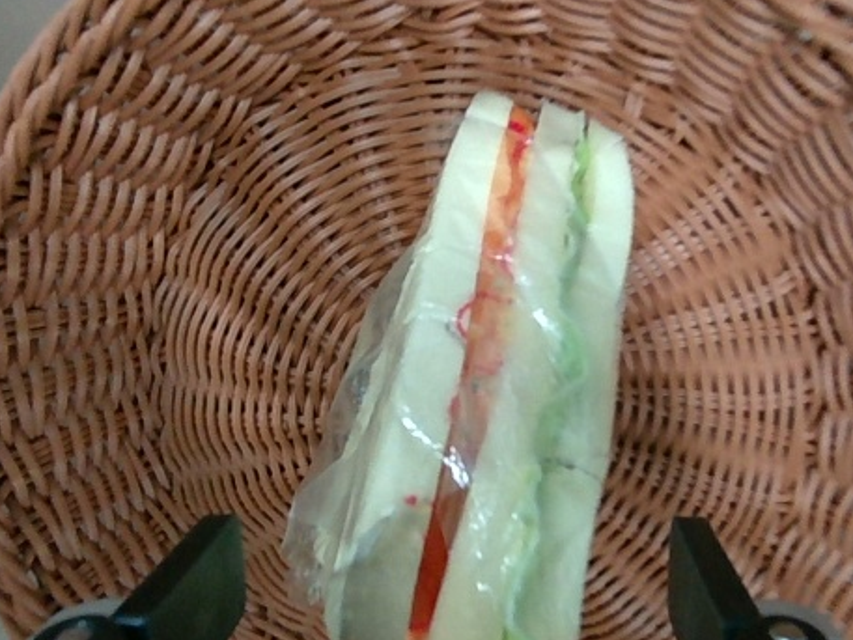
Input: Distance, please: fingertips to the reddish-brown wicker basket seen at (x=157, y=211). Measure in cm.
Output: 14.3 cm
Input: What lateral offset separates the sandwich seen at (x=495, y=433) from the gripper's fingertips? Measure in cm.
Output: right 0.8 cm
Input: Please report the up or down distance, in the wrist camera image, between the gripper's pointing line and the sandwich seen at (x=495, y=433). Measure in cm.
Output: up 3.1 cm
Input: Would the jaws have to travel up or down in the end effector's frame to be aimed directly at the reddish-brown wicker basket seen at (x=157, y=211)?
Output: up
